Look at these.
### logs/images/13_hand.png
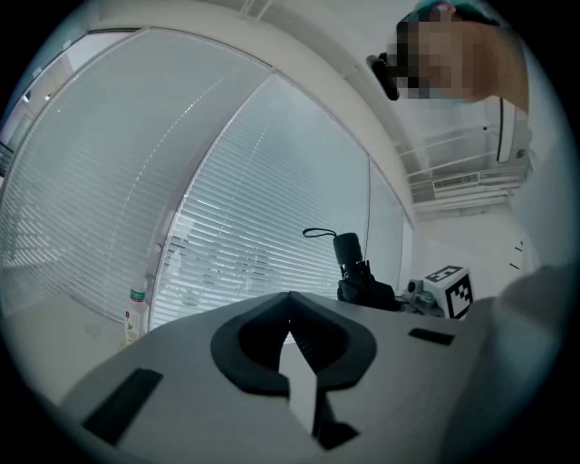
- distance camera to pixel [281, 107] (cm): 60.5
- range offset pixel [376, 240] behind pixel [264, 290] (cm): 54.1
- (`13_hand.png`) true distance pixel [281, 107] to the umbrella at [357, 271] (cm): 86.6
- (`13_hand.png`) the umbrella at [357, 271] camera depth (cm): 19.3
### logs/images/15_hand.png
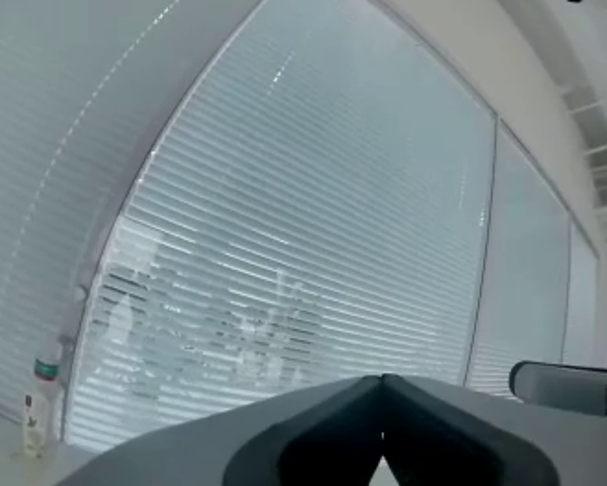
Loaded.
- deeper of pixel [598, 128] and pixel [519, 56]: pixel [598, 128]
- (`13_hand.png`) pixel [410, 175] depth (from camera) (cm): 212.0
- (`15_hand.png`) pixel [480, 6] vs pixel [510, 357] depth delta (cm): 25.0
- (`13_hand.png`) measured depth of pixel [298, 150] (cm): 64.6
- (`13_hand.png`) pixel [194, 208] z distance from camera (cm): 38.8
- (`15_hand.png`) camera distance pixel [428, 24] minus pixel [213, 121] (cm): 32.2
